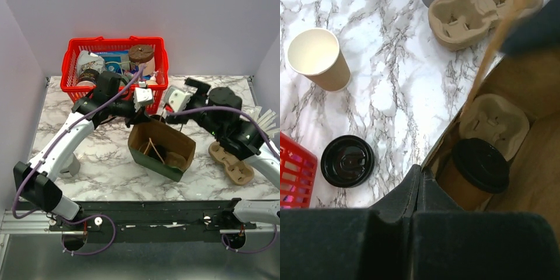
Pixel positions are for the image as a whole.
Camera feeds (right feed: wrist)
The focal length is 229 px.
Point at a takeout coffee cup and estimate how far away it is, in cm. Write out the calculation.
Position in the image: (316, 58)
Opposite edges: (295, 70), (341, 52)
Apparent size = sqrt((341 - 295)^2 + (70 - 52)^2) = 49 px
True size ≈ 7.9 cm
Depth = focal length * true size / apparent size = 229 * 7.9 / 49 = 36.9 cm
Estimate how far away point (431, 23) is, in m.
0.421
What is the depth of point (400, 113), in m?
0.439
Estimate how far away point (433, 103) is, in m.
0.442
